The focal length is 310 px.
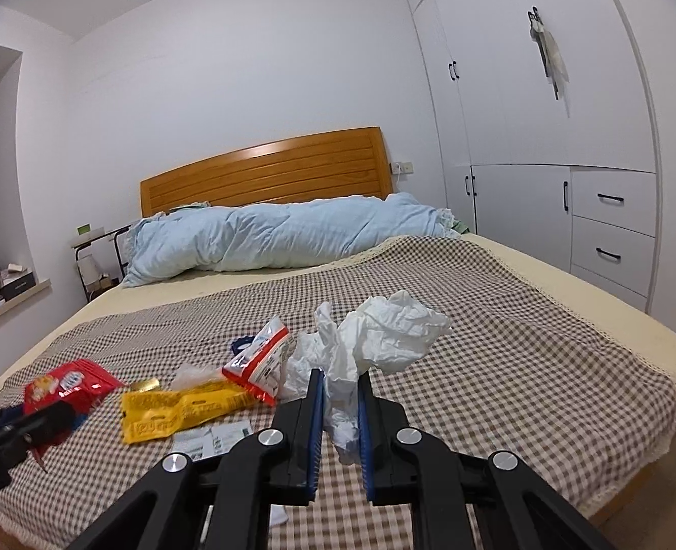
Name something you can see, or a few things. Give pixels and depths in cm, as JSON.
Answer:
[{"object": "crumpled white tissue", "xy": [383, 339], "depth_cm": 10.5}, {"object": "red-and-white wrapper", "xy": [261, 361], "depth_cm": 38.7}, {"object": "side table", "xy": [110, 234], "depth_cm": 171.5}]

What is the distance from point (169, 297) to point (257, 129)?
1.465 m

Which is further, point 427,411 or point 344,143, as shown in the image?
point 344,143

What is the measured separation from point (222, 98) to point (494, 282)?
84.20 inches

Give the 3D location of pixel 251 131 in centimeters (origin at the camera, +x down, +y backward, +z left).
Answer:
(-101.5, -196.7, 59.8)

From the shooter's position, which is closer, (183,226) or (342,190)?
(183,226)

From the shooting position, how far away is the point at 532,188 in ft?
3.994

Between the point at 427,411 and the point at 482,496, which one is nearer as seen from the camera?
the point at 482,496

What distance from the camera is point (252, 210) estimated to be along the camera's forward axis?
1.073 metres

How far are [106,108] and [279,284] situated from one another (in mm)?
2340

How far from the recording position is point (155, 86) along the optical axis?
69.39 inches

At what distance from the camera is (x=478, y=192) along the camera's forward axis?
1752 millimetres

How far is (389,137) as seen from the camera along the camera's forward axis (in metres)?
2.082

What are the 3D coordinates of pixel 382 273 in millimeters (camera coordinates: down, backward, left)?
(-5, -837, -119)

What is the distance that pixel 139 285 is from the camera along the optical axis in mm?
1302

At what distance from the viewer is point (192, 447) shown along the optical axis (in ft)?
0.986

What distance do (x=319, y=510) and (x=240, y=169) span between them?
2.090 metres

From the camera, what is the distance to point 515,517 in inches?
1.66
